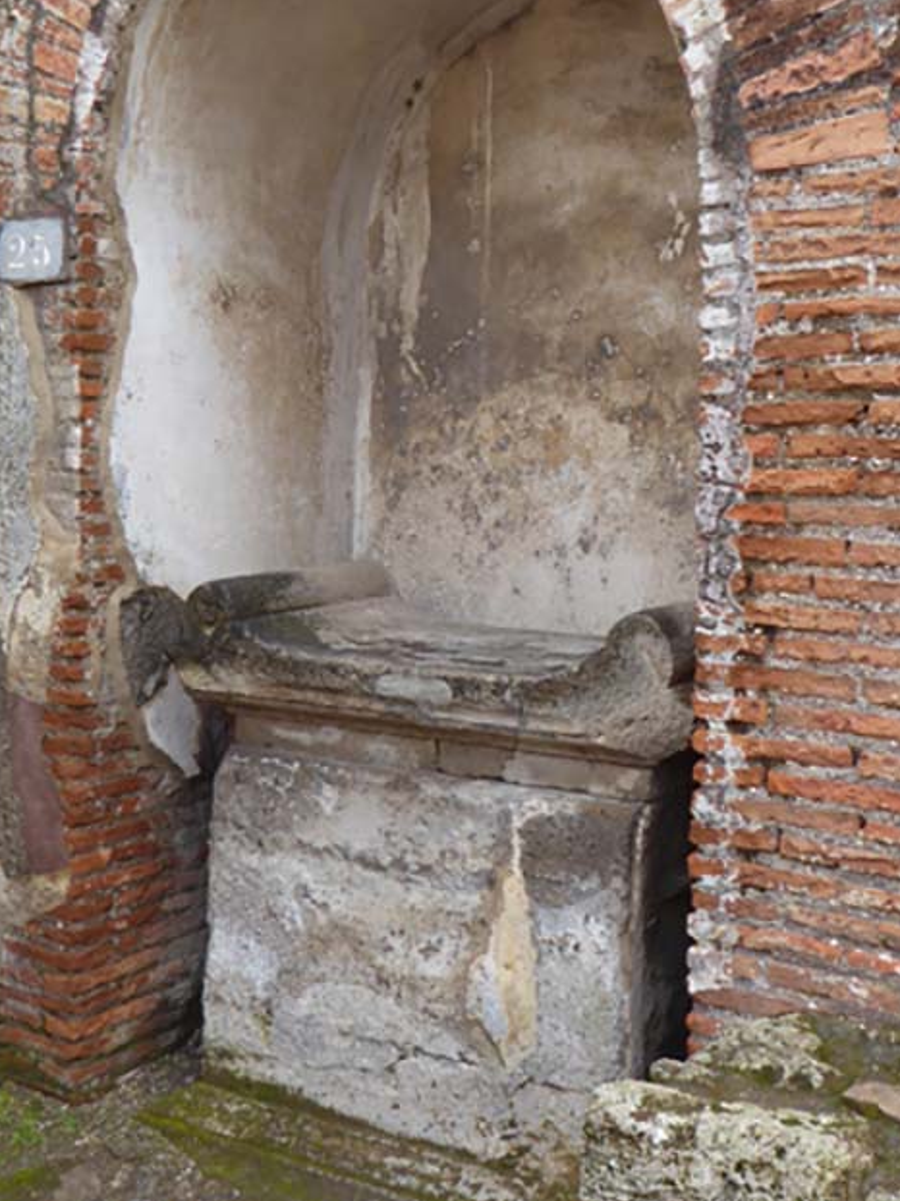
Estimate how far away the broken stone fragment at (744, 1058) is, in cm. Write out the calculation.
Endpoints: (654, 1064), (837, 1072)
True size ~ 33.8 cm
Apparent size = sqrt((837 - 654)**2 + (1072 - 1064)**2) = 183 px
Focal length ~ 1430 px
Distance = focal length * true size / apparent size = 1430 * 33.8 / 183 = 264.1 cm
